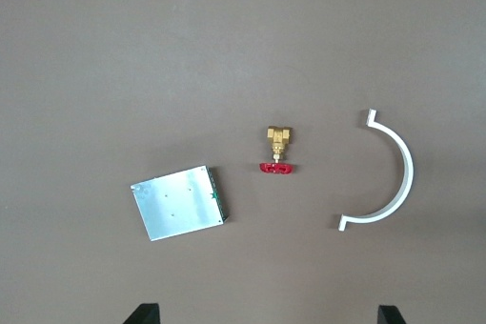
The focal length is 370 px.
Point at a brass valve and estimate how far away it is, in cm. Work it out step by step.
Position in the image: (279, 136)
Opposite edges: (275, 162), (279, 128)
Apparent size = √((279 - 275)² + (162 - 128)²) = 34 px
Physical size ≈ 5.3 cm
Distance from the camera = focal length × physical size / apparent size = 370 × 5.3 / 34 = 57.7 cm
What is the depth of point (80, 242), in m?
0.660
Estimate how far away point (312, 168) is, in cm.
60.6
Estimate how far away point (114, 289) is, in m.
0.675
